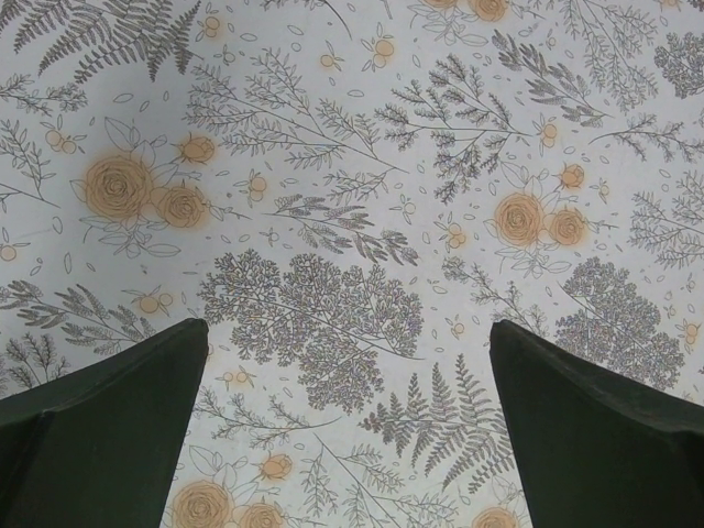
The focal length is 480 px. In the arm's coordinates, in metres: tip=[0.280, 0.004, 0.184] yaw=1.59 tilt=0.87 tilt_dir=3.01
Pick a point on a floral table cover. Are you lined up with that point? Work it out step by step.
Floral table cover: at (352, 176)
Spot straight below the gripper: (304, 293)
Error right in the image: about 0.034 m
Error up in the image: about 0.081 m
Image right, in the arm's axes = (cos(yaw), sin(yaw)) = (cos(1.59), sin(1.59)) = (-0.019, 1.000)
Image up, in the arm's axes = (-sin(yaw), cos(yaw)) = (-1.000, -0.019)
Move = error right * image right + error up * image up = 0.034 * (-0.019, 1.000) + 0.081 * (-1.000, -0.019) = (-0.082, 0.032) m
New position = tip + move = (0.280, 0.004) + (-0.082, 0.032) = (0.198, 0.036) m
Distance to move = sqrt((-0.082)^2 + 0.032^2) = 0.088 m
Lined up (within 0.02 m)? 0.088 >= 0.02, so no
